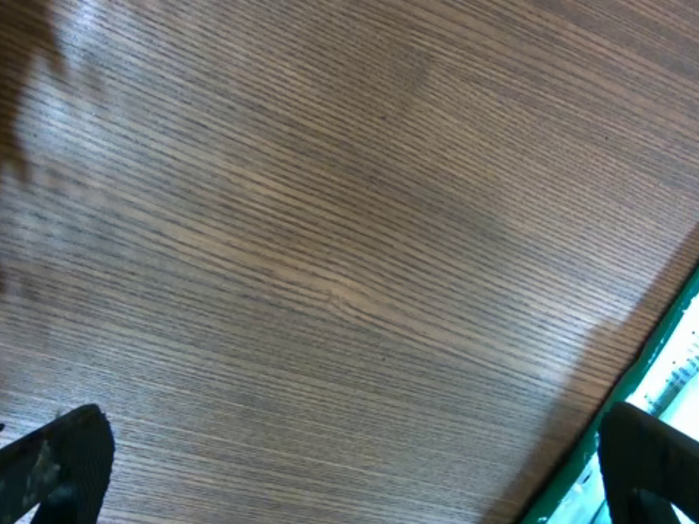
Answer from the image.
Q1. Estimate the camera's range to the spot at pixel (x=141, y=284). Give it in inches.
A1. roughly 6.4 inches

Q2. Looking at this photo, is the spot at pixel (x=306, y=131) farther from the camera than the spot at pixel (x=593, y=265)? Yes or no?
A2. no

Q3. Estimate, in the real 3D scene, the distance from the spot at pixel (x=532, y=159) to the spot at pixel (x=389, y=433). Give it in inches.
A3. roughly 4.8 inches

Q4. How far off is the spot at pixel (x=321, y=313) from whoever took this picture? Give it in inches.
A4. roughly 6.9 inches

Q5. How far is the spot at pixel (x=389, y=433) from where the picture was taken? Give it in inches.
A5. roughly 7.4 inches

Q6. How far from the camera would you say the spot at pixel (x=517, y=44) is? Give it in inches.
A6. roughly 6.9 inches

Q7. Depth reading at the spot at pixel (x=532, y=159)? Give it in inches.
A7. roughly 7.2 inches

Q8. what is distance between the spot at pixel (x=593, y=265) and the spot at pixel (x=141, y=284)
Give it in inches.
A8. roughly 6.9 inches

